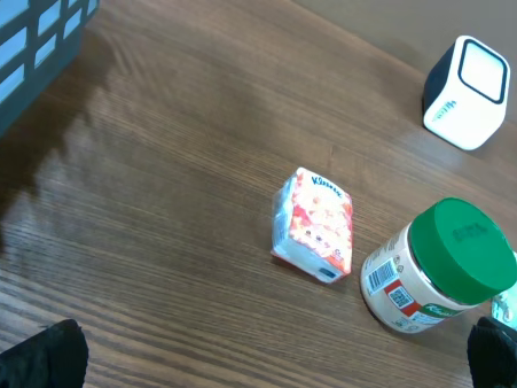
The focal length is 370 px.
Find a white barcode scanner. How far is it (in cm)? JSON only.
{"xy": [465, 87], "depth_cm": 44.8}
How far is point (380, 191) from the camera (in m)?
0.365
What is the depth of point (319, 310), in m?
0.256
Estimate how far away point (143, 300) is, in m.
0.211
